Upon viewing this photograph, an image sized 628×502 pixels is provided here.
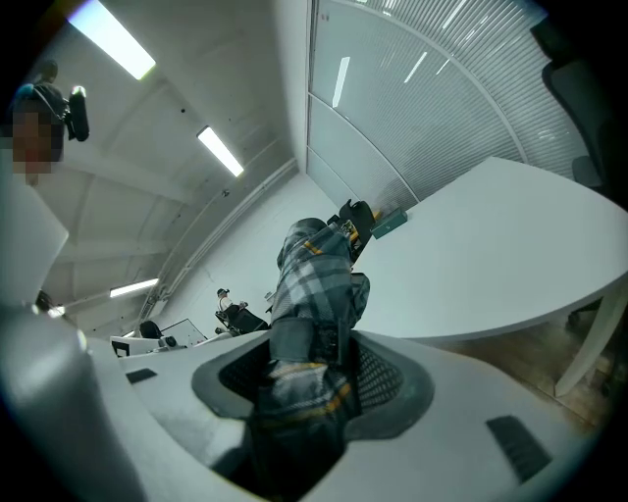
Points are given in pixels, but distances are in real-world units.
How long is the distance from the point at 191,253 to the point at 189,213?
102.7 centimetres

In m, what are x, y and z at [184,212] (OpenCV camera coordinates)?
(-2.951, -0.928, 2.701)

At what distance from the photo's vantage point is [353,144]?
57.02 inches

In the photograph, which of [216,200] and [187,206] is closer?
[187,206]

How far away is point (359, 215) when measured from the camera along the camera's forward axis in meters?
1.354

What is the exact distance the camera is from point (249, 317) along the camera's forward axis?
211.4 centimetres

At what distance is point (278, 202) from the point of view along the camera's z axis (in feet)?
11.094

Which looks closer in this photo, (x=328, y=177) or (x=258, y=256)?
(x=328, y=177)

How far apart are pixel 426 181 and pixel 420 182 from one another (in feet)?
0.217

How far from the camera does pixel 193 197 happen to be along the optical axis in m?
2.630

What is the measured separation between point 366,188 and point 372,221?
0.986 metres

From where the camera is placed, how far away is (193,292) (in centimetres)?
330.7

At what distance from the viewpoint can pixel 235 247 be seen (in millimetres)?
3357

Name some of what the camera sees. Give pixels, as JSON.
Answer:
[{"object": "umbrella", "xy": [315, 285]}]

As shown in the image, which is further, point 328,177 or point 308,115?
point 328,177

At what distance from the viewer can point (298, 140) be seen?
227.9cm

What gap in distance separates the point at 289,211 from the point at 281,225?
40.6 centimetres

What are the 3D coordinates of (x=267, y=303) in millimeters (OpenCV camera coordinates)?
(-1146, 1239, 3437)
